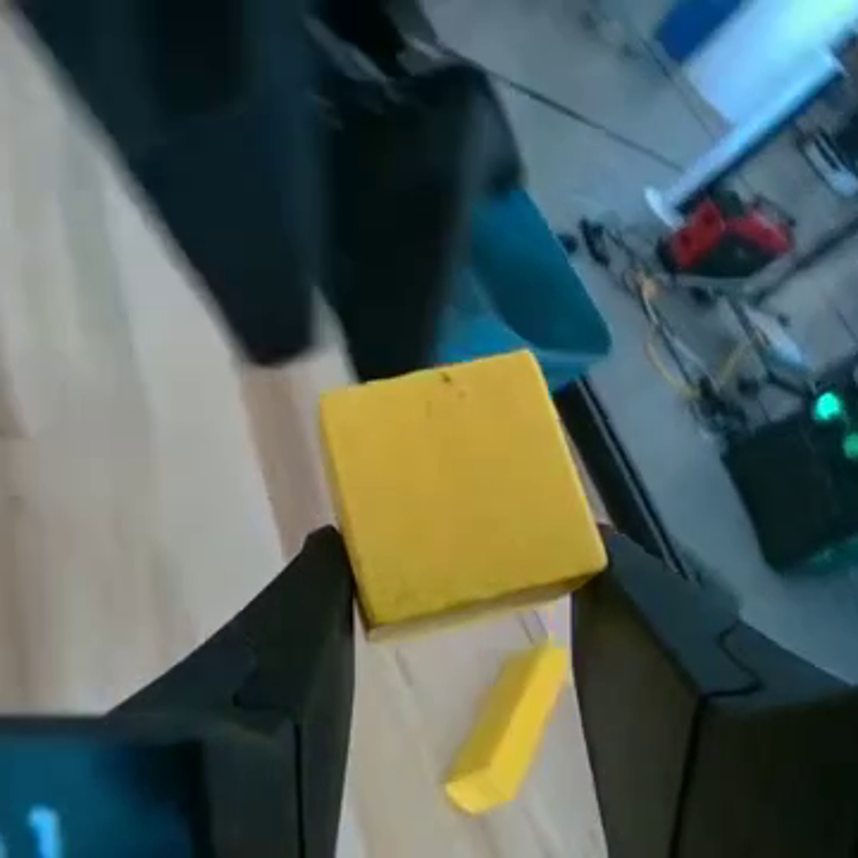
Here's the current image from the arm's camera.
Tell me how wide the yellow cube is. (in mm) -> It's about 29 millimeters across.
